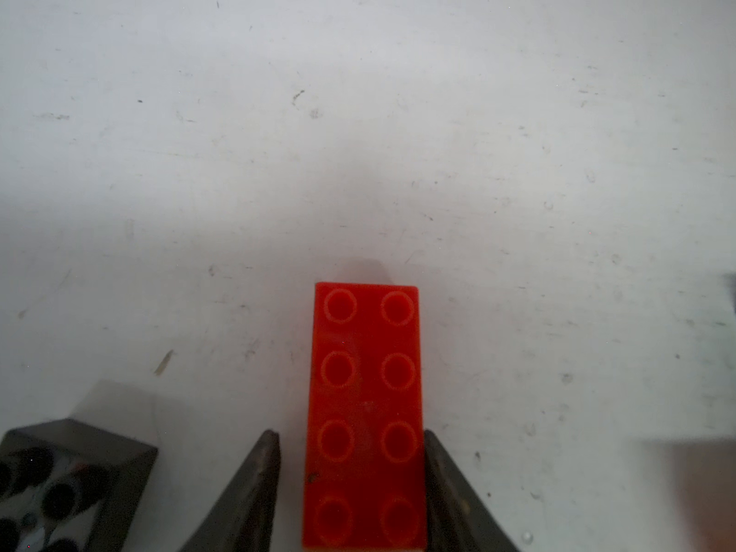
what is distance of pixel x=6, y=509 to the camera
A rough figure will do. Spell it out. three inches
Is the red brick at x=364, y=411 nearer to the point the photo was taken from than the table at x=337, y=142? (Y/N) Y
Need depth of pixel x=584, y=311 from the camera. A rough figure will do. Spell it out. five inches
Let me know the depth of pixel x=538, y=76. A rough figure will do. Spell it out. six inches
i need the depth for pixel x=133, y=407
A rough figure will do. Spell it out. four inches
